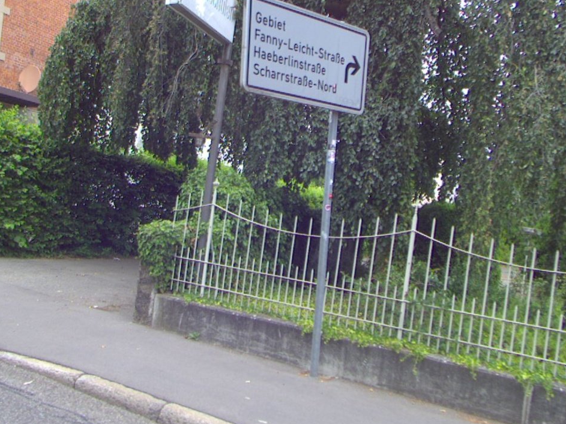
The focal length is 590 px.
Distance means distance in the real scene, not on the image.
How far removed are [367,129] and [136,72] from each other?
4431mm

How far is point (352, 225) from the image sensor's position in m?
9.11

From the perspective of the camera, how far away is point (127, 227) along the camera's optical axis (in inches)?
523

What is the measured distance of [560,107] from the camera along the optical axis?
6.81m

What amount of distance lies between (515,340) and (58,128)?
7.47 meters

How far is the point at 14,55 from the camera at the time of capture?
18358 mm

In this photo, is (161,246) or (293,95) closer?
(293,95)

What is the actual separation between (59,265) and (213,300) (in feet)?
16.6

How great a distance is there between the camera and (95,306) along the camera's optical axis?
7.64 metres

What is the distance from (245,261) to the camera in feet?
28.0

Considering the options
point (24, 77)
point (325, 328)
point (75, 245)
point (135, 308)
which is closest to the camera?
point (325, 328)

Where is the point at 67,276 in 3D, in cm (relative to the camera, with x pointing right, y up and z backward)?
(-349, -100, -931)

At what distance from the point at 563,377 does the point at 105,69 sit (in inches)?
318

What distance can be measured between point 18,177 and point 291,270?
5302mm

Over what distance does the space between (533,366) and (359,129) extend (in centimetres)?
428

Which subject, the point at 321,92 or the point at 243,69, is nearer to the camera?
the point at 243,69

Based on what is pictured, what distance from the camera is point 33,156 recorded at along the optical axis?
10802mm

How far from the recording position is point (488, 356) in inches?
232

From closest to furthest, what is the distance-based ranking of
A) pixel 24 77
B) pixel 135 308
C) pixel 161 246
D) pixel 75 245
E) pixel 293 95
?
1. pixel 293 95
2. pixel 161 246
3. pixel 135 308
4. pixel 75 245
5. pixel 24 77

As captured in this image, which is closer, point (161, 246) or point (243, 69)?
point (243, 69)

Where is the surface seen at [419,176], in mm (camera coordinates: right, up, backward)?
(2305, 573, -10383)

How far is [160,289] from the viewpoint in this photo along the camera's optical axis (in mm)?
6746

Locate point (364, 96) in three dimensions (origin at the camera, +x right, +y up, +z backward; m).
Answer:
(0.76, 1.05, -5.71)
